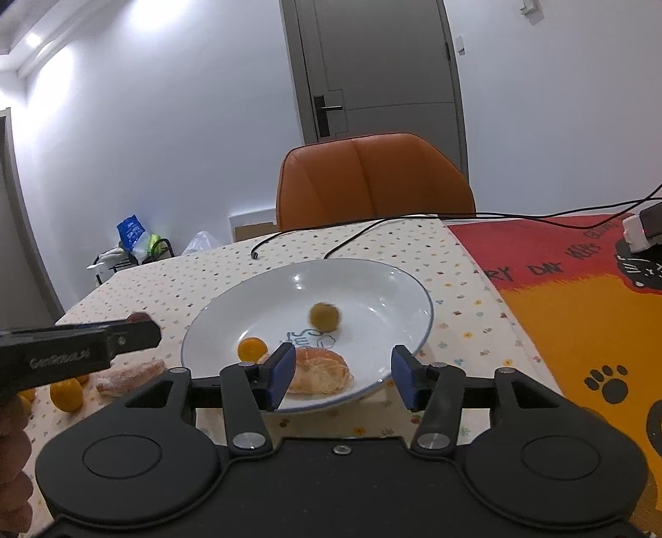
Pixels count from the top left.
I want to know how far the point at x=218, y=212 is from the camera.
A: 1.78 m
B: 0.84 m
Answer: A: 1.78 m
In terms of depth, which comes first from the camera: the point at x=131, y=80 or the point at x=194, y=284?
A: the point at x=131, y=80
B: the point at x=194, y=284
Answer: B: the point at x=194, y=284
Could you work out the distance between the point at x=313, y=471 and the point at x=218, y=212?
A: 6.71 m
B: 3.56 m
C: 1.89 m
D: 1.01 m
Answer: C: 1.89 m
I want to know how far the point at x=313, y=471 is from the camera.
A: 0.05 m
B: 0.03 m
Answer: A: 0.05 m
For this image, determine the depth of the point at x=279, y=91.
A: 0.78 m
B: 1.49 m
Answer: B: 1.49 m
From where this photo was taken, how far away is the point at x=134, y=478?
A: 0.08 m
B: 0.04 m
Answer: B: 0.04 m
